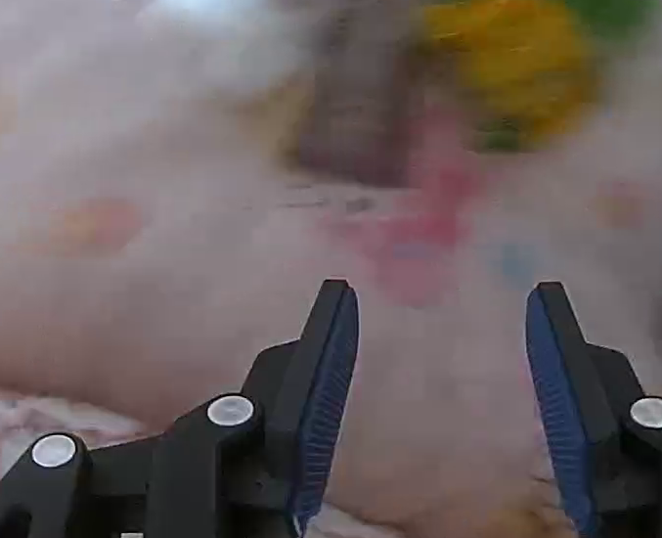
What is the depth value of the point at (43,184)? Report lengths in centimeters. That's 18.5 centimeters.
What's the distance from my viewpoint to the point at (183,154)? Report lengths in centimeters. 19.9 centimeters.
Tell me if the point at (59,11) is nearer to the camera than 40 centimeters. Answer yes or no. Yes.
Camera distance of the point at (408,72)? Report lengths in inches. The camera is 8.5 inches from the point at (408,72).
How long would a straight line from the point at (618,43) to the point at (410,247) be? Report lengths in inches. Straight line: 5.3 inches.
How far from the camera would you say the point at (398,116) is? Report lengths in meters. About 0.215 meters.
